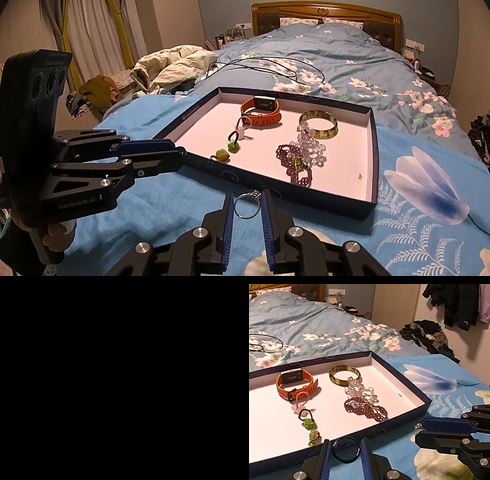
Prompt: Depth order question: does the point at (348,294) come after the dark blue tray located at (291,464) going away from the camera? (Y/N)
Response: Y

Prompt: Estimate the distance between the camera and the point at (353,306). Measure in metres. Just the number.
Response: 2.433

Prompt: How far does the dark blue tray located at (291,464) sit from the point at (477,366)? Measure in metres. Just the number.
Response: 1.709

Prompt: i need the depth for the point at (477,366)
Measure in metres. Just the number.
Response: 1.380

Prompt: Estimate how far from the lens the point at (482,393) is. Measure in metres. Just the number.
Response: 0.392

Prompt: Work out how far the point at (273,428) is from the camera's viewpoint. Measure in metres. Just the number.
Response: 0.193

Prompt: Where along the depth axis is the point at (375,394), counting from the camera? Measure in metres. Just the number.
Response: 0.298

